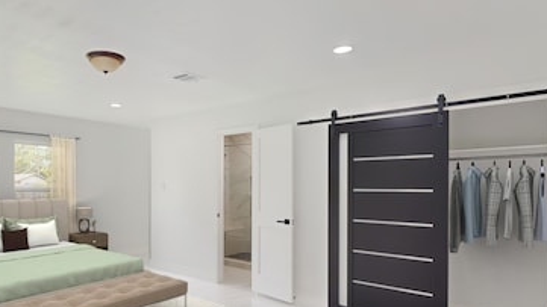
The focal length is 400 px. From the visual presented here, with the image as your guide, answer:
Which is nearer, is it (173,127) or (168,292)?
(168,292)

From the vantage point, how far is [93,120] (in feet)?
19.7

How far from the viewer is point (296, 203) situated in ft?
15.1

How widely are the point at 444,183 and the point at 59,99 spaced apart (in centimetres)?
423

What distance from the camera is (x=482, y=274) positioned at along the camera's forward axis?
4453mm

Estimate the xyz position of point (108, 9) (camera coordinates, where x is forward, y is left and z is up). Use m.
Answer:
(2.35, 1.02, 0.88)

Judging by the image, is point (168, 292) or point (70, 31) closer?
point (70, 31)

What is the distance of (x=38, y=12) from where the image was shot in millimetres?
2309

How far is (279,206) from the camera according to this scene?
15.3ft

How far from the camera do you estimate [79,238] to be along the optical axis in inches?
210

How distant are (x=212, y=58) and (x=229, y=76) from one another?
0.58 m

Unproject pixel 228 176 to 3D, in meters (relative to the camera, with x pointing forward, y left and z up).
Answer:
(7.29, 0.88, -0.43)

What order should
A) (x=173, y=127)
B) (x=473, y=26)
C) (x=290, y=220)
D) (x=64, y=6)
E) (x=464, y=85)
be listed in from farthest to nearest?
(x=173, y=127), (x=290, y=220), (x=464, y=85), (x=473, y=26), (x=64, y=6)

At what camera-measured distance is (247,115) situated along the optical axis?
510 cm

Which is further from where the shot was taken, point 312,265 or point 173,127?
point 173,127

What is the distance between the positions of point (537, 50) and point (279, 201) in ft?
8.49

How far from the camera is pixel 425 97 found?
12.8 ft

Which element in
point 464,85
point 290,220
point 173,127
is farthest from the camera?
point 173,127

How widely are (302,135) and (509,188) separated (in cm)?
198

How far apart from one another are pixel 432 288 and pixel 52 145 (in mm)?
5136

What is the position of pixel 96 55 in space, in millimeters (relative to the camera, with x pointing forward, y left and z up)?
(2909, 1369, 756)

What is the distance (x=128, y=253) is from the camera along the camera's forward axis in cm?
636

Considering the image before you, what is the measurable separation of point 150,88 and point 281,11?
2194mm
